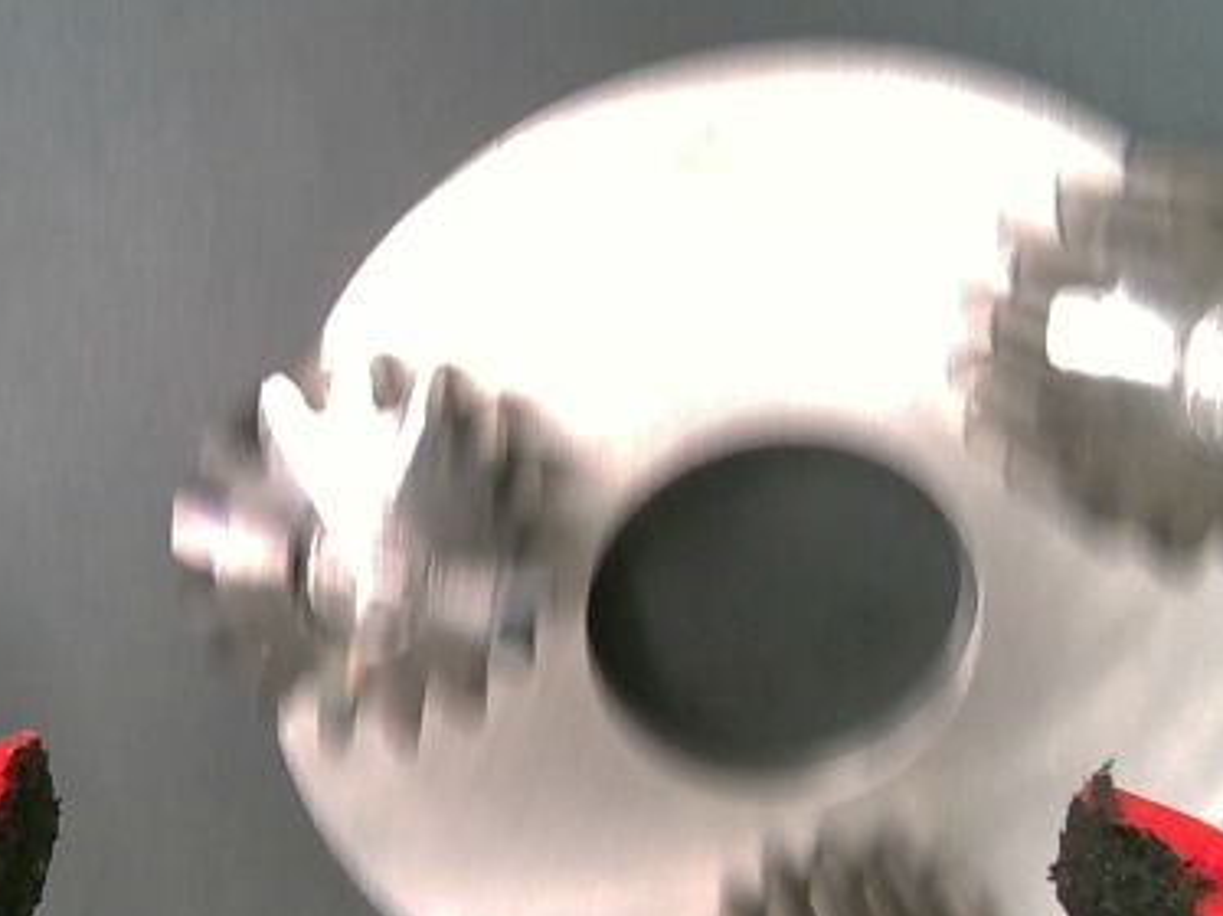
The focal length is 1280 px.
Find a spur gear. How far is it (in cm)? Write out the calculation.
Location: (348, 534)
Endpoints: (346, 369), (366, 709)
Size in pixels = sqrt((366 - 346)**2 + (709 - 369)**2) = 341 px
Actual size ~ 4.2 cm
Distance from the camera = focal length * actual size / size in pixels = 1280 * 4.2 / 341 = 15.8 cm
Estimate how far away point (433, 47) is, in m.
0.158
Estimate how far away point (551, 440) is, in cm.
16.7
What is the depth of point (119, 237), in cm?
16.6
